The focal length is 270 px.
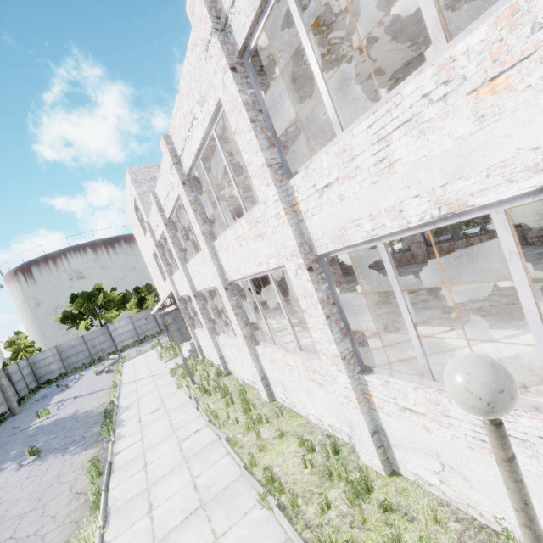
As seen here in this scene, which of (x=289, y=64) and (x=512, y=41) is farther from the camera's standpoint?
(x=289, y=64)

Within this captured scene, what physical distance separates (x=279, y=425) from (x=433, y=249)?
11.2 meters

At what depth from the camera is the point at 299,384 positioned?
6910 mm

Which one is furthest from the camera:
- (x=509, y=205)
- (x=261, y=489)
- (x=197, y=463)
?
(x=197, y=463)

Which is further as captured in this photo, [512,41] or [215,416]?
[215,416]

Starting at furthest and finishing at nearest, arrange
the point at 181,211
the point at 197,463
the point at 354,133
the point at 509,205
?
1. the point at 181,211
2. the point at 197,463
3. the point at 354,133
4. the point at 509,205

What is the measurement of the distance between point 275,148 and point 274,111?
27.4 inches

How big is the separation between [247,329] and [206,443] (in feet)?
11.2

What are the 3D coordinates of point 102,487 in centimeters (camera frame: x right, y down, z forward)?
(-481, 614, 772)

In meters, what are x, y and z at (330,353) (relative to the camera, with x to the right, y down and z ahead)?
(1.06, 1.47, 4.87)

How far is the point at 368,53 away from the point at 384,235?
543 centimetres

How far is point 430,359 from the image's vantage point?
5582 millimetres

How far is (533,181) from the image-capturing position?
2.10m

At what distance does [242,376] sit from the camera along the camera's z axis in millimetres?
11141

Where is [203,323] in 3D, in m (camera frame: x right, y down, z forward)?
(-3.23, 2.46, 12.82)

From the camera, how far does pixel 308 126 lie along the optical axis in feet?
29.6

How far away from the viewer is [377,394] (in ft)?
14.9

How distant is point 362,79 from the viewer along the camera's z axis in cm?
734

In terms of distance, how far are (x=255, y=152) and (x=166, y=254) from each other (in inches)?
526

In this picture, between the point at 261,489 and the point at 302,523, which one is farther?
the point at 261,489

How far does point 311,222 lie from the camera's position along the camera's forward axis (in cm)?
436

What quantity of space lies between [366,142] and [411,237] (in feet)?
40.4

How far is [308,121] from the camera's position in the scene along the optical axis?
864 centimetres
